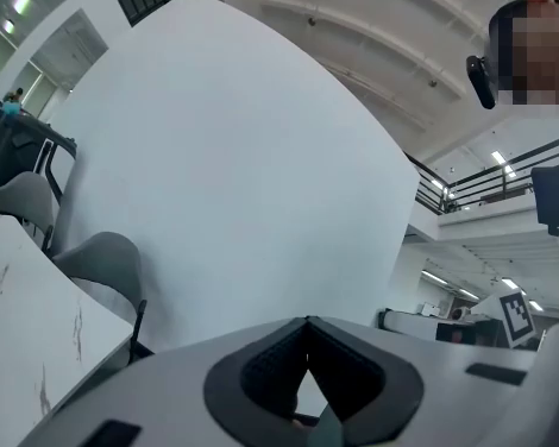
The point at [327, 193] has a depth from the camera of 1.065 m.
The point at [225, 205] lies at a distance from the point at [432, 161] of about 5.251 m.
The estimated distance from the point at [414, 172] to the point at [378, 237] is 0.604 m.
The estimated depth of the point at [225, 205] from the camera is 1.052 m.
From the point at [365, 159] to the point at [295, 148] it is 0.485 m.
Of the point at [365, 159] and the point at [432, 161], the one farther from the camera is the point at [432, 161].
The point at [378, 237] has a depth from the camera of 1.036 m.
